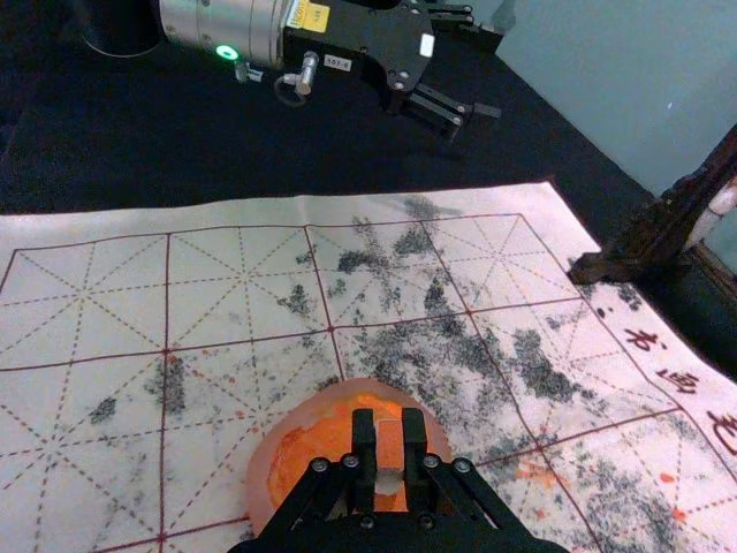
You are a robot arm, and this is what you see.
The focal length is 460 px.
I want to know how far the spot at column 318, row 55 is from the camera. Use inches.
Answer:
11.5
The spot at column 60, row 248 and the spot at column 71, row 151: how much farther off is the second one? Use inches.
Answer:
2.9
From this vantage point, how far off is the spot at column 23, row 230? Use inches.
Answer:
12.3
Less than 7in between the lens and the spot at column 188, row 331? (Y/N)
Answer:
N
How far away from the viewer does the spot at column 145, row 346 sit? Use inches.
Answer:
10.4
